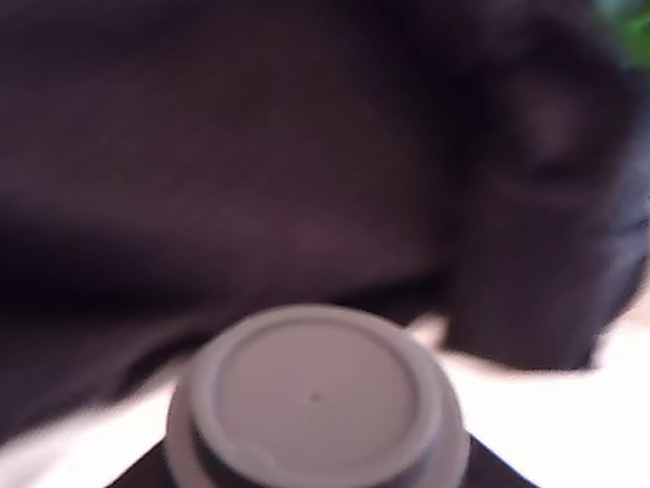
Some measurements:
Comparing the point at column 412, row 161 and the point at column 232, row 81, the more distant object is the point at column 412, row 161.
In the real scene, the point at column 232, row 81 and the point at column 98, row 6 are separated by 68 mm, point to point.
For the point at column 98, row 6 versus the point at column 293, row 28, the deeper object is the point at column 293, row 28.
The distance from the camera to the point at column 460, row 157 minus the distance to the point at column 142, row 386 comes out to 67 mm.
